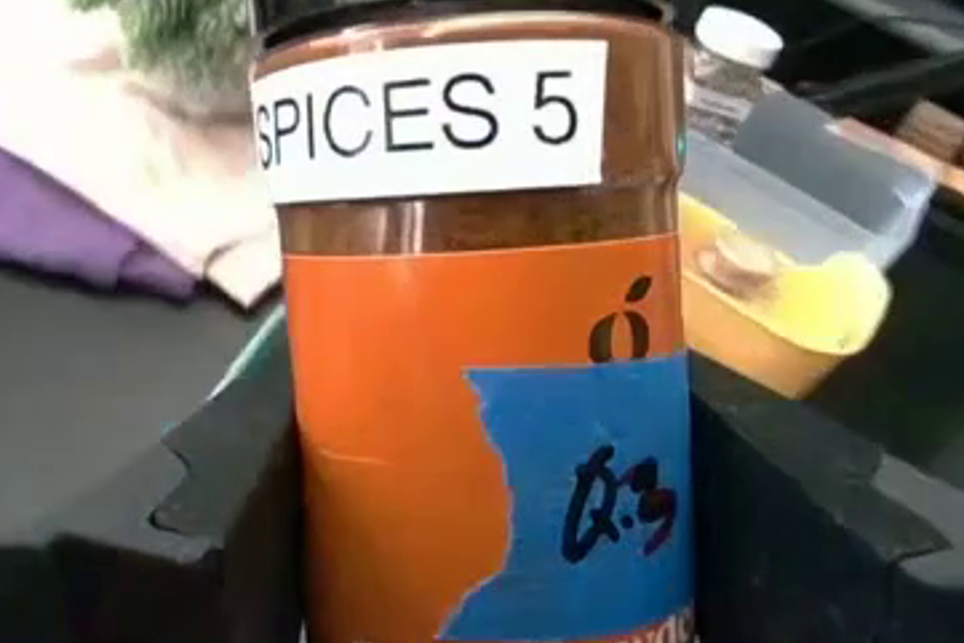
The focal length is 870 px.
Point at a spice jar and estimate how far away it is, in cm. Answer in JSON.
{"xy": [468, 246], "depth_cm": 7.1}
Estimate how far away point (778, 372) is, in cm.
34.8
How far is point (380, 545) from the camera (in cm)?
7.5
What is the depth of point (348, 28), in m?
0.074
